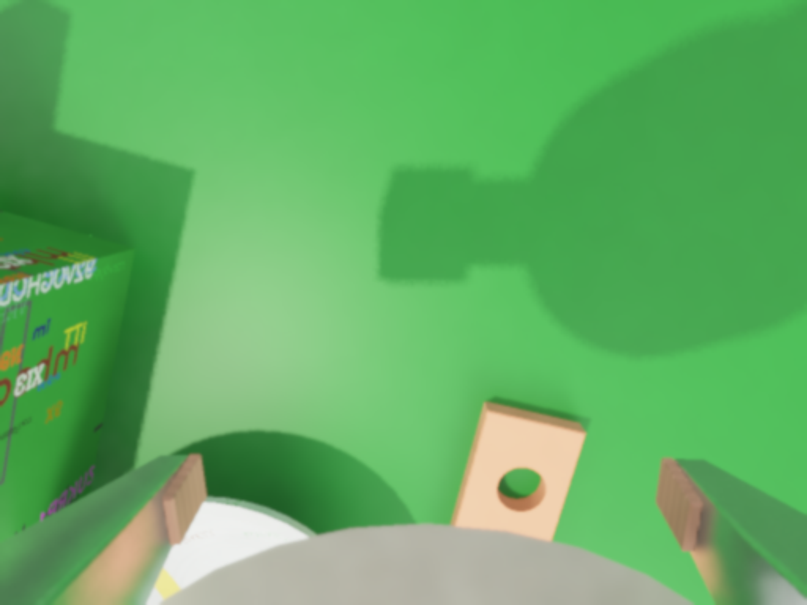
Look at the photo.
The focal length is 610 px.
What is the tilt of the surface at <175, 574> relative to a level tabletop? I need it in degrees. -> 30
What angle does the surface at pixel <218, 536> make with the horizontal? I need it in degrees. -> 32
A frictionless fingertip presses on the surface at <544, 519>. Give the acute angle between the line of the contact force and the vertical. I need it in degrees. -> 0
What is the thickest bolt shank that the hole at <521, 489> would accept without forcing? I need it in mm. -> 18
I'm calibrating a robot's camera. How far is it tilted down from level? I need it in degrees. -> 78
